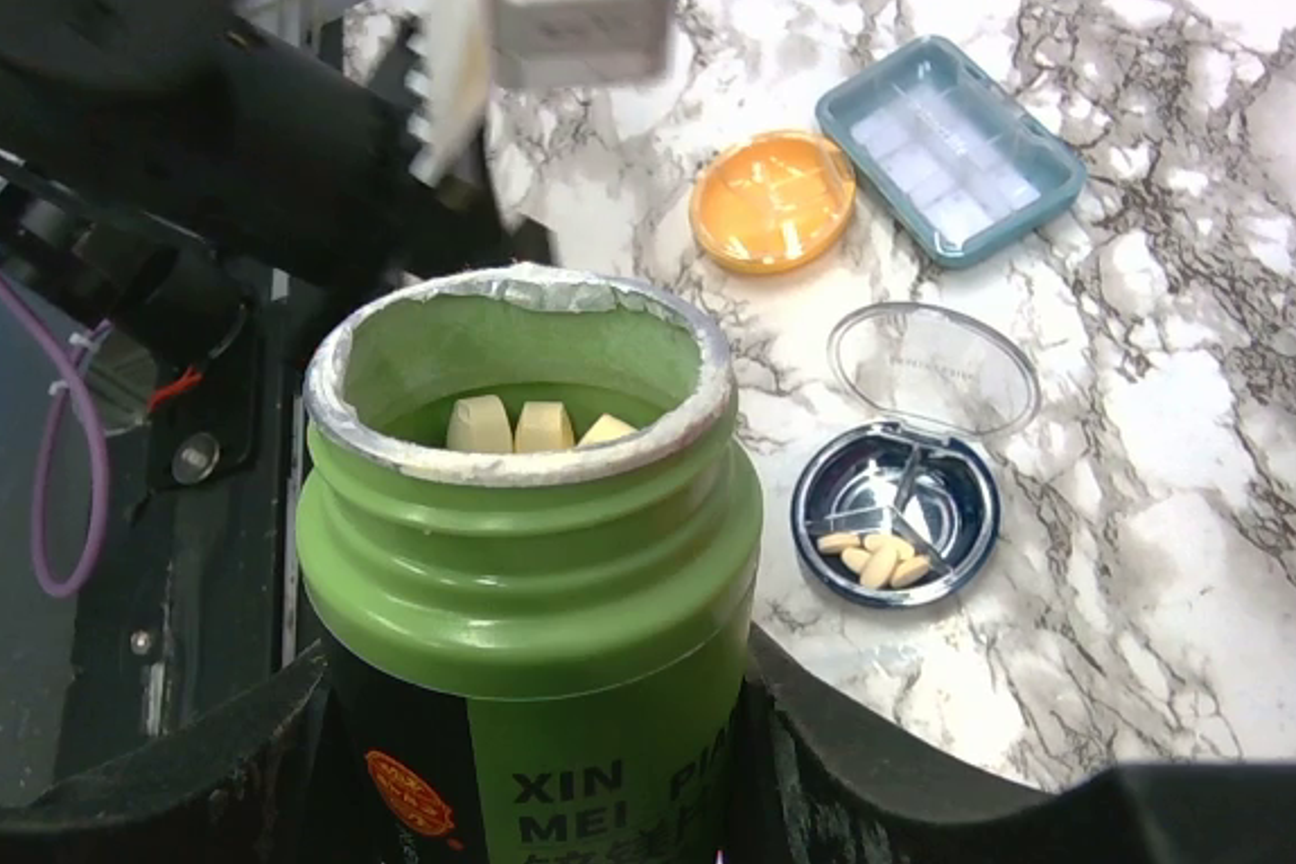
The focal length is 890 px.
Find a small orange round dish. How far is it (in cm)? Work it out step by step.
Location: (773, 199)
Endpoints: (692, 201), (852, 201)
Apparent span = 852 - 692 = 160 px
True span ≈ 7.3 cm
Depth = focal length * true span / apparent span = 890 * 7.3 / 160 = 40.6 cm
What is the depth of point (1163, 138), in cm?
36.7
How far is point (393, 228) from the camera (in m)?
0.24
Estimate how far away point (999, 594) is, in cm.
32.1
